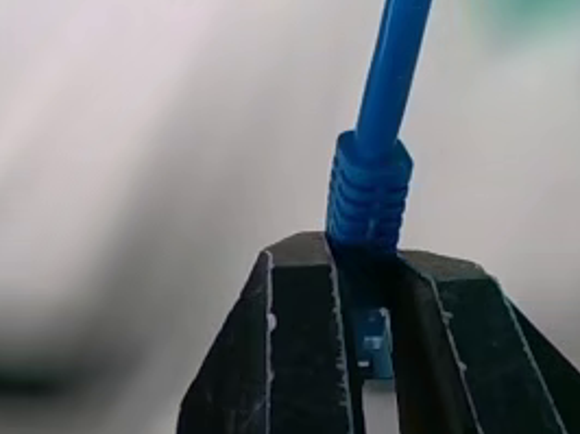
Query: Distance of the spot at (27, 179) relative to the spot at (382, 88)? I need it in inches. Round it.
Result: That's roughly 7 inches.
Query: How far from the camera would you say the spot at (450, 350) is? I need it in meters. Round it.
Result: 0.08 meters from the camera.
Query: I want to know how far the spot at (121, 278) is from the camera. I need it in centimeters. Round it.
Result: That's 21 centimeters.
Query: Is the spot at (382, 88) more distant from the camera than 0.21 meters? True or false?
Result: False
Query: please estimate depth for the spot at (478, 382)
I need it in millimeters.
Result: Depth: 72 millimeters.
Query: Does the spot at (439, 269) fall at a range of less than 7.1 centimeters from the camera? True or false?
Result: False
